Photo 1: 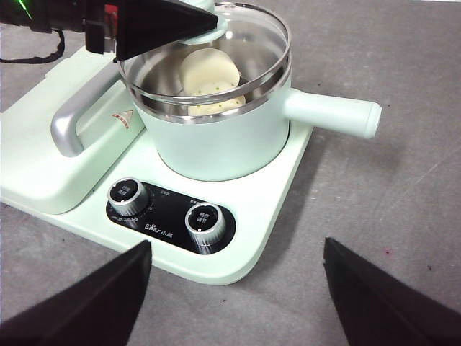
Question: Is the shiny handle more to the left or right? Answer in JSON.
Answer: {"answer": "left"}

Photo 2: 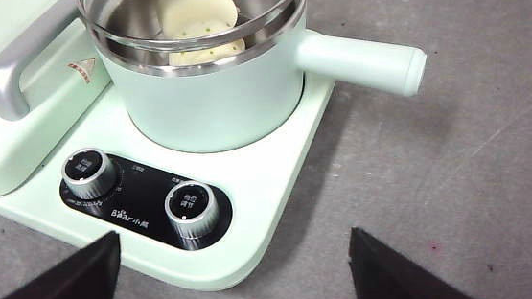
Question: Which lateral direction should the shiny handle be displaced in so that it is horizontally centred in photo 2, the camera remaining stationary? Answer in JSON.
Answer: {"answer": "right"}

